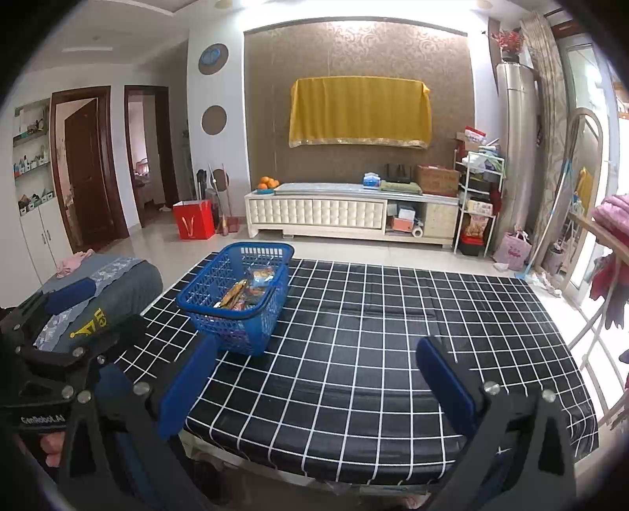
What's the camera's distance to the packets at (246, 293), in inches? ~20.6 in
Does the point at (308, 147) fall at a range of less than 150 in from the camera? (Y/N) Y
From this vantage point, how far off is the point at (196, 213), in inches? ~77.1 in
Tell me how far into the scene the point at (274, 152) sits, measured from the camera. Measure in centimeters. ~201.9 cm
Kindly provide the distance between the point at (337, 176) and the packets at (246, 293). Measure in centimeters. ~174.9 cm
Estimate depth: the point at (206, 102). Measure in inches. ~71.1 in
